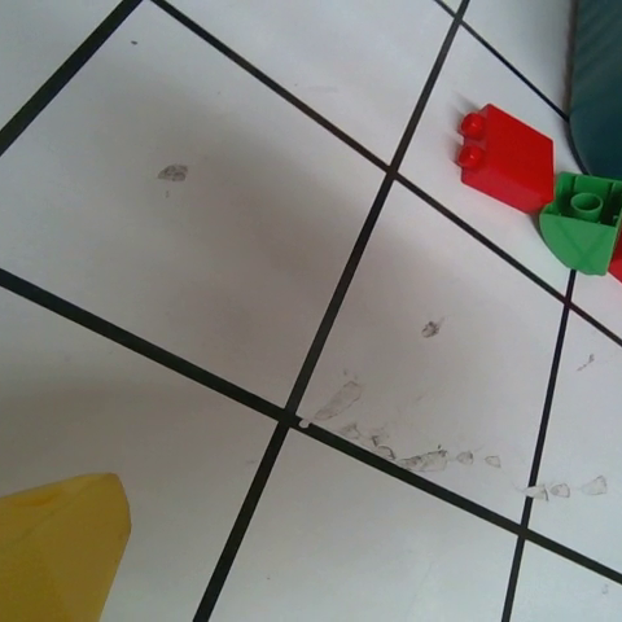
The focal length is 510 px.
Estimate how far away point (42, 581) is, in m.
0.072
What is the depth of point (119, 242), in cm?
13.9
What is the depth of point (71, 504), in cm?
7.9
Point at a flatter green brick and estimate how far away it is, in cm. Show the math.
Location: (579, 226)
Edges: (566, 265), (595, 176)
Size in the image = √((595 - 566)² + (265 - 176)²) = 94 px
Actual size ≈ 4.2 cm
Distance from the camera = focal length · actual size / size in the image = 510 · 4.2 / 94 = 22.8 cm
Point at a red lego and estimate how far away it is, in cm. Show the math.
Location: (506, 158)
Edges: (464, 137), (552, 179)
Size in the image = √((552 - 464)² + (179 - 137)²) = 98 px
Actual size ≈ 4.1 cm
Distance from the camera = focal length · actual size / size in the image = 510 · 4.1 / 98 = 21.3 cm
